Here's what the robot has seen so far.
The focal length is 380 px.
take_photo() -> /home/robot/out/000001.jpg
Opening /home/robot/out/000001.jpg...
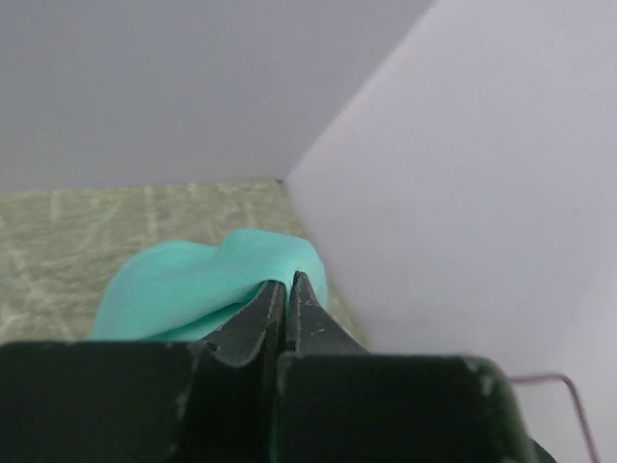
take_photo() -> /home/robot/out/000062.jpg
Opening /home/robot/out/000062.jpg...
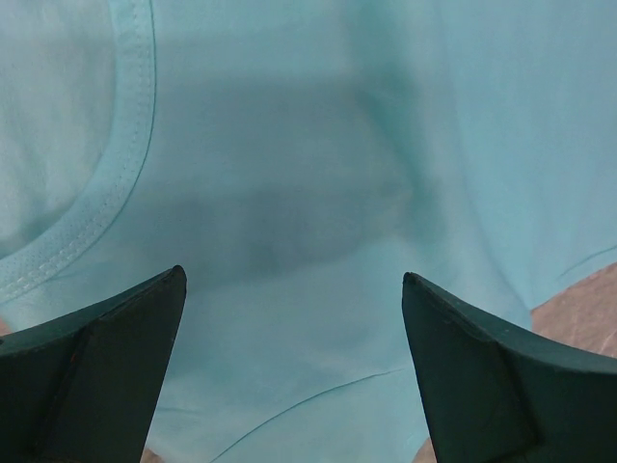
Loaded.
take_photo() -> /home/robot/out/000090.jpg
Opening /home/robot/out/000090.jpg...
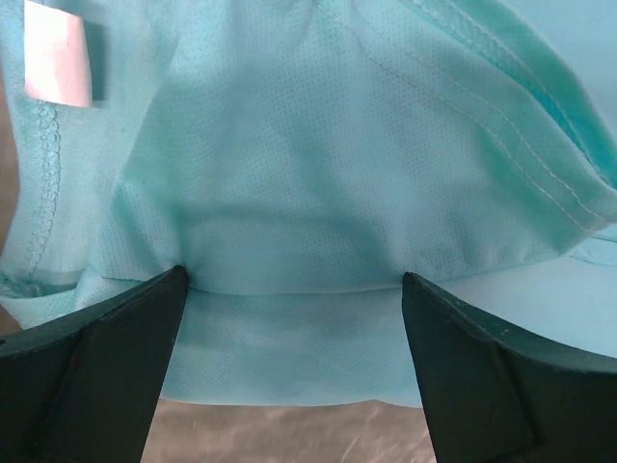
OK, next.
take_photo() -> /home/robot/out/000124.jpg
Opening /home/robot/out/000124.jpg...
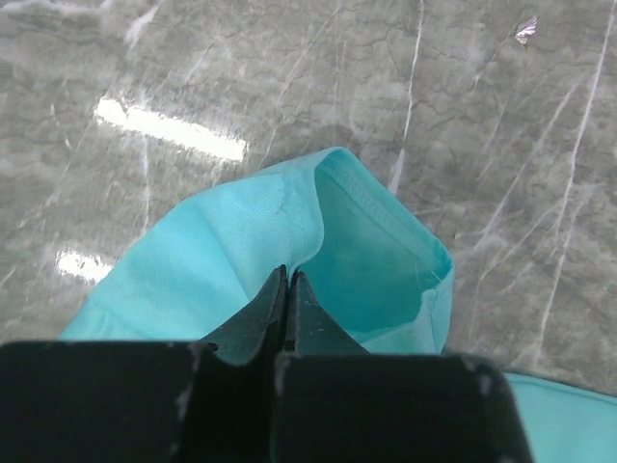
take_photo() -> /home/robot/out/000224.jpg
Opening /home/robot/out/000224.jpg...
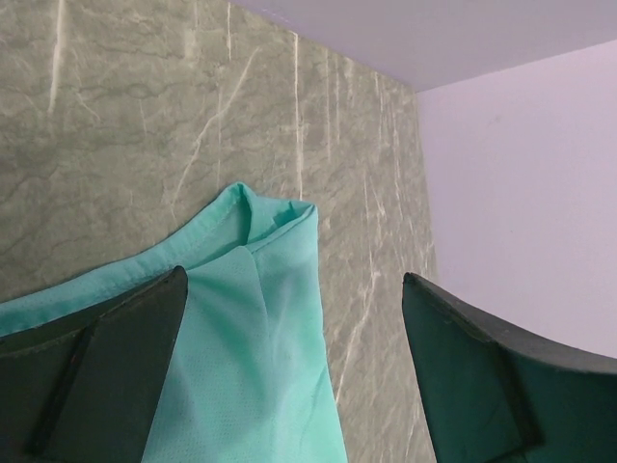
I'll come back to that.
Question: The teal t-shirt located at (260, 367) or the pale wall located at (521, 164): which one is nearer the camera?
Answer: teal t-shirt

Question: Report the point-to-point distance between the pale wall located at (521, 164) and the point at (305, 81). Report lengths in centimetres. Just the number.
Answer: 38.5

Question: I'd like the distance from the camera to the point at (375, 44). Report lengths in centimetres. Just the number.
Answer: 31.4

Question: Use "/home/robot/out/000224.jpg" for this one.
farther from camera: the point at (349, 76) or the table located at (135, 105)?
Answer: point at (349, 76)

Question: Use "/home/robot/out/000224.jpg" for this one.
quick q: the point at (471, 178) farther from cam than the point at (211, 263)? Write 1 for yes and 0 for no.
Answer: 1

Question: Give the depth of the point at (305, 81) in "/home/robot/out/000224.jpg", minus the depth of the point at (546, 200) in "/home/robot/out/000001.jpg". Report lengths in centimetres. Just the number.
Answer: -31.9

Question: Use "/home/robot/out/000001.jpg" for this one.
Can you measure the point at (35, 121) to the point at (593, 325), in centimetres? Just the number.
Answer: 82.8

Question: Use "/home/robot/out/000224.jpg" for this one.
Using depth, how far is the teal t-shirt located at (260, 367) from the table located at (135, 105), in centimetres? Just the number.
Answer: 12.2

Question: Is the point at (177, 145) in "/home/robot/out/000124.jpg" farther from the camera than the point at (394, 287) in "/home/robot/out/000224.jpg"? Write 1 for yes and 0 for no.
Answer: 0

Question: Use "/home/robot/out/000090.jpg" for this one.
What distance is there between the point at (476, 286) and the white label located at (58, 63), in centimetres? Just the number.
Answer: 17.4

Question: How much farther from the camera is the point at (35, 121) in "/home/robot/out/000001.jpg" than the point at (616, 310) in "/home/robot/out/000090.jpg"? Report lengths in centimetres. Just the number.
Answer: 29.8

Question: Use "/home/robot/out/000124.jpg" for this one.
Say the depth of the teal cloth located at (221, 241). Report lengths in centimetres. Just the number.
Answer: 17.6

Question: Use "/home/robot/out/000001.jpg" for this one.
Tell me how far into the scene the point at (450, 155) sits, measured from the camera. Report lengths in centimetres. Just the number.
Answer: 66.9

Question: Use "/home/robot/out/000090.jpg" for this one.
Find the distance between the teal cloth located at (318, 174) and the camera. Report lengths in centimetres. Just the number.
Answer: 13.2

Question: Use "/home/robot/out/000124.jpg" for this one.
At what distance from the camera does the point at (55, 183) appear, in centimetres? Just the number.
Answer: 18.2

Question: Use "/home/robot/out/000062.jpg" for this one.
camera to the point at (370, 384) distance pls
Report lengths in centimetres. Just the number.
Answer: 24.4

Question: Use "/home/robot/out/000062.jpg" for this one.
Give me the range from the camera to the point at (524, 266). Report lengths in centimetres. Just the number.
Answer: 27.3

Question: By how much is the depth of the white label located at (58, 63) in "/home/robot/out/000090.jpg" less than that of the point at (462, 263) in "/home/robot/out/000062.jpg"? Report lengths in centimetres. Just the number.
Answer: 13.3

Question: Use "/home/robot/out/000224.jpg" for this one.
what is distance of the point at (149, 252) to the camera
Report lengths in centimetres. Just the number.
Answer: 14.2

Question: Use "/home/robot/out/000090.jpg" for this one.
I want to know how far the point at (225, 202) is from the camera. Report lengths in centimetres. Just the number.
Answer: 13.3

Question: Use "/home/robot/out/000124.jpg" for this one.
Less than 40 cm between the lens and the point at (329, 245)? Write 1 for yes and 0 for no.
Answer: 1

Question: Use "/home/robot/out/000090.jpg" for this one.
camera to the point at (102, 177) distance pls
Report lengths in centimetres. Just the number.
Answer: 13.0

